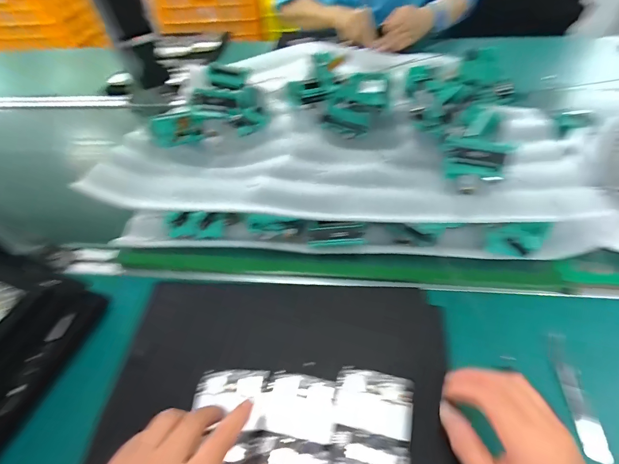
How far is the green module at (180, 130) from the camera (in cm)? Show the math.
Edge pixels: (148, 128), (204, 120)
Actual span ≈ 8.4 cm
Span in the image = √((204 − 148)² + (128 − 120)²) = 57 px
Focal length ≈ 320 px
Depth = focal length × actual span ÷ span in the image = 320 × 8.4 ÷ 57 = 47.2 cm
